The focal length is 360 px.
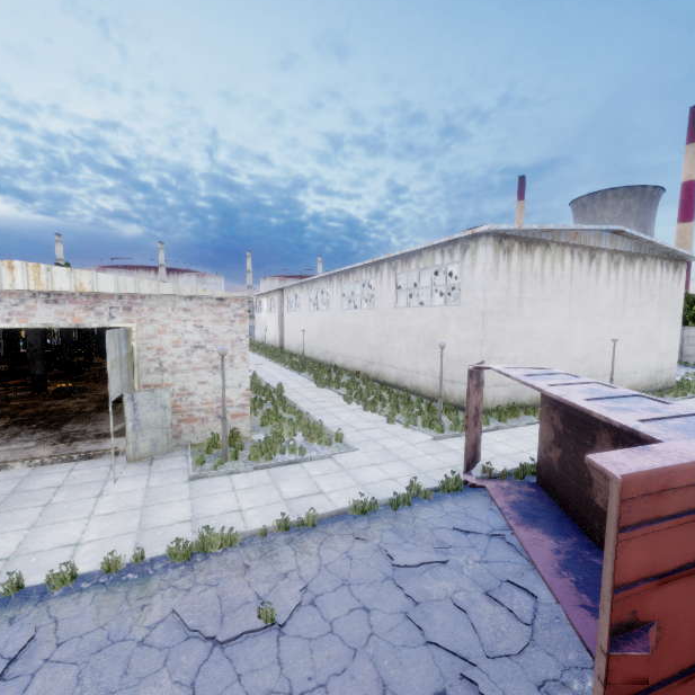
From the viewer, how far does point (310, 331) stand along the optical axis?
1418 inches

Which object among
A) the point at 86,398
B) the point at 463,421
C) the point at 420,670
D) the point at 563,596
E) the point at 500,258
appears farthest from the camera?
the point at 86,398

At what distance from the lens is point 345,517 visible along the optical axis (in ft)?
25.5

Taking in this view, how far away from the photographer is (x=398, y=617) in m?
5.16

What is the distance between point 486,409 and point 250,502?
11.6 m

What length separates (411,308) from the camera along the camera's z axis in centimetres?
2035

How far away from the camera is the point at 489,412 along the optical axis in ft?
53.4

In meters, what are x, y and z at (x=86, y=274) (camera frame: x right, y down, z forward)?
(-7.56, -2.10, 10.36)

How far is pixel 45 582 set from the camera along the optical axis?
5.45 m

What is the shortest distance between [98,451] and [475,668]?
456 inches

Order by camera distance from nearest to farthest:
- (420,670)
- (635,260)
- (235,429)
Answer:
(420,670) → (235,429) → (635,260)

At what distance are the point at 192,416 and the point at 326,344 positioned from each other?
20.6m

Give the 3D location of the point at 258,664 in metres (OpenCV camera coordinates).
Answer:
(-1.12, 3.96, 4.43)

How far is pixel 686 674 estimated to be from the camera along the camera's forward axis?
3.27m

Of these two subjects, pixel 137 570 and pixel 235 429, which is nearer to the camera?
pixel 137 570

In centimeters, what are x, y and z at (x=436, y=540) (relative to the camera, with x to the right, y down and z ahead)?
(171, 372, 691)

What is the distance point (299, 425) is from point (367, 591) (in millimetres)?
8669

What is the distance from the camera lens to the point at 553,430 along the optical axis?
846 cm

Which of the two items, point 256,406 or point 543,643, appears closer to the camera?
point 543,643

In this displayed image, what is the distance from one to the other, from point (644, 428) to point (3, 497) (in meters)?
12.5

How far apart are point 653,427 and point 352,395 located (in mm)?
16355

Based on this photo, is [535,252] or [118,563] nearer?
[118,563]

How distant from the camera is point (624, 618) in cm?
294
